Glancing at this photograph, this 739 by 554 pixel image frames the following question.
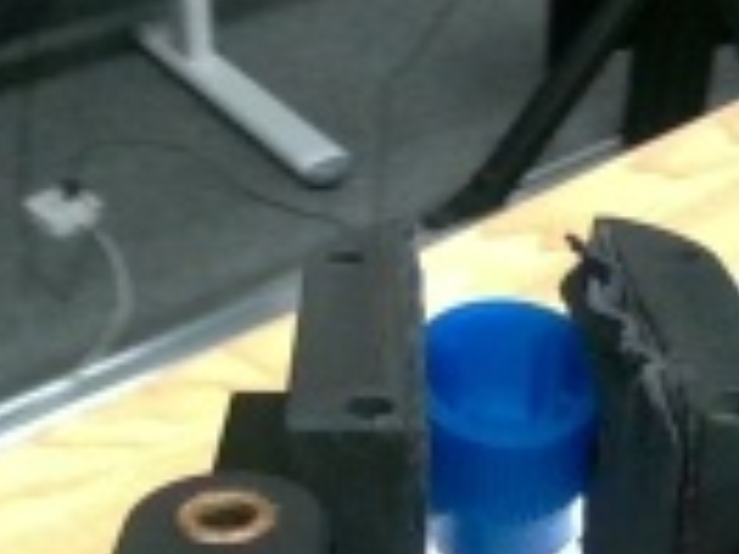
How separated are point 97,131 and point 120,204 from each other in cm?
18.9

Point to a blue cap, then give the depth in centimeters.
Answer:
[506, 428], 9.1 centimeters

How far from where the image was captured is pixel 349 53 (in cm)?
186.2

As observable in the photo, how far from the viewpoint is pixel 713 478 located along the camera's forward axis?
75mm

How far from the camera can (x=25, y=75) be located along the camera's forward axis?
1803mm

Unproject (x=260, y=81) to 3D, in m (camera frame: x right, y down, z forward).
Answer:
(-0.160, -0.288, 1.795)

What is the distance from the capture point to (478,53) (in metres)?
1.864

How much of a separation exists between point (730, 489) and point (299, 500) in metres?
0.027

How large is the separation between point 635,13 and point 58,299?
75.6 centimetres

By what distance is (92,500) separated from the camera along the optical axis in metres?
0.341

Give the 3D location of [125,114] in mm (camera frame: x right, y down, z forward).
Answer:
(-340, -227, 1712)

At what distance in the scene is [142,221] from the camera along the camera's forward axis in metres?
1.502

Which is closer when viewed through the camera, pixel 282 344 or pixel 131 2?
pixel 282 344

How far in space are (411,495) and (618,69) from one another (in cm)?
158.4

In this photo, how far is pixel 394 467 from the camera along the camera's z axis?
3.01 inches

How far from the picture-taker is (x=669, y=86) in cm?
151.6
